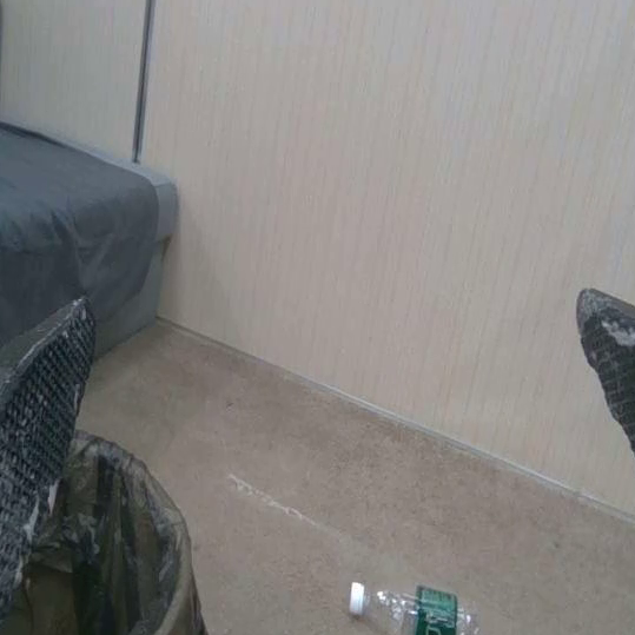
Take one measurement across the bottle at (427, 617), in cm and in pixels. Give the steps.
True size: about 19.4 cm
Edges: (350, 592), (476, 634)
Apparent size = sqrt((476 - 350)^2 + (634 - 592)^2) = 133 px
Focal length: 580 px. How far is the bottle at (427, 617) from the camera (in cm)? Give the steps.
Distance from the camera = focal length * true size / apparent size = 580 * 19.4 / 133 = 84.6 cm
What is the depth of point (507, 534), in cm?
107.9
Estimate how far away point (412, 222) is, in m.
1.257
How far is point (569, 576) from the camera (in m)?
1.012
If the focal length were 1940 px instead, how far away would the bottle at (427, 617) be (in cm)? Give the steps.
Distance from the camera = focal length * true size / apparent size = 1940 * 19.4 / 133 = 283.0 cm
